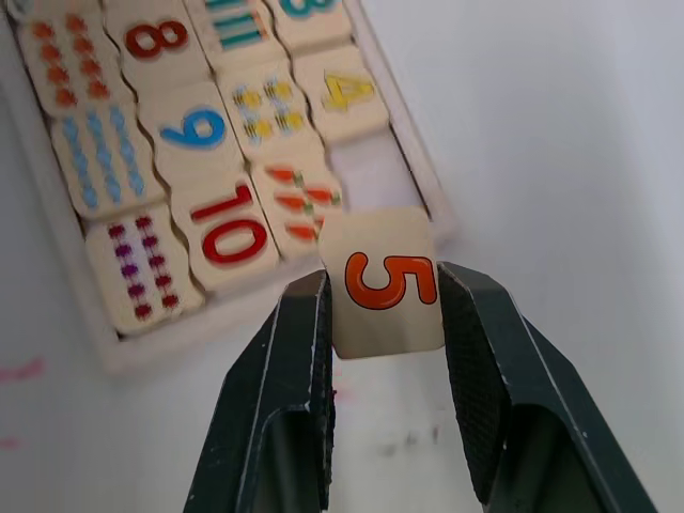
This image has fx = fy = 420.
please estimate depth for the spot at (133, 183)
Measure in metres. Reply in plain English.

Approximately 0.136 m.

closest to cam between the spot at (33, 232) and the spot at (466, 148)? Reply in plain English.

The spot at (33, 232) is in front.

In this picture, how far from the camera is the spot at (528, 52) in metres? Reply in plain English.

Estimated at 0.173 m.

How much distance separates the camera from the spot at (265, 360) in metres? Reply in plain English.

Its depth is about 0.069 m.

What is the true 3D distance from the spot at (133, 183) to the spot at (450, 183) in metres? Reply in plain English.

That's roughly 0.112 m.

How far does the camera sit from the spot at (450, 183) in metres? Reply in plain English.

Estimated at 0.159 m.

Can you measure the spot at (466, 148) to the spot at (265, 360) in metres? Reply in plain English.

It's about 0.126 m.

the depth at the spot at (409, 429) in metres? Reply in plain English.

0.143 m.

